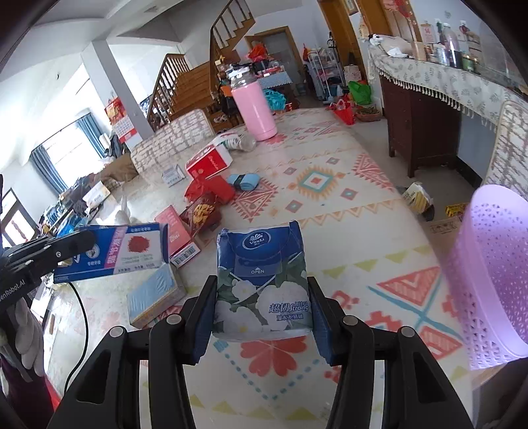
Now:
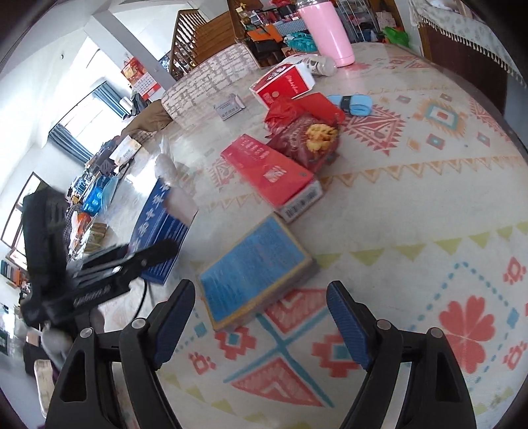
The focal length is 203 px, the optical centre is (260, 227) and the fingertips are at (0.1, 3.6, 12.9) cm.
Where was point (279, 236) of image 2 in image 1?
[166, 275]
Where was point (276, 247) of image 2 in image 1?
[164, 280]
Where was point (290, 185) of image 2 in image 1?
[177, 245]
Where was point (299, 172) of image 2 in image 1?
[185, 236]
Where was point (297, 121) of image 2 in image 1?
[198, 199]
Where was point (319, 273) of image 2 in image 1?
[186, 296]
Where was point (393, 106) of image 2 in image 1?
[277, 179]
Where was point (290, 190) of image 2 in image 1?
[176, 248]
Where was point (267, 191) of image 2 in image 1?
[167, 247]
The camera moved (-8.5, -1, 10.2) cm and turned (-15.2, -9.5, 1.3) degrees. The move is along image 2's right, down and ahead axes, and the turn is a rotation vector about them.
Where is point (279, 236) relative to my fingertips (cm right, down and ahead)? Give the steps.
Same point in image 1: (166, 275)
Lens distortion: too large to triangulate
Depth by eye ≈ 14.1 cm
Right of the camera = (x - centre x) · depth / focal length = (279 - 260) · 14.1 / 203 = 1.3 cm
Down from the camera = (y - centre y) · depth / focal length = (236 - 227) · 14.1 / 203 = 0.6 cm
From the fingertips = (right, down, depth) - fingertips = (1.3, 0.6, 14.1) - (0.1, 3.6, 12.9) = (1.2, -3.0, 1.2) cm
Would the fingertips close on that exact spot? no
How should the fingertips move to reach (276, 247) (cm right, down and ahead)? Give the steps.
Same point in image 1: (164, 280)
Lens distortion: too large to triangulate
Depth by eye ≈ 13.8 cm
Right of the camera = (x - centre x) · depth / focal length = (276 - 260) · 13.8 / 203 = 1.1 cm
Down from the camera = (y - centre y) · depth / focal length = (247 - 227) · 13.8 / 203 = 1.4 cm
From the fingertips = (right, down, depth) - fingertips = (1.1, 1.4, 13.8) - (0.1, 3.6, 12.9) = (1.0, -2.2, 0.9) cm
Would the fingertips close on that exact spot? no
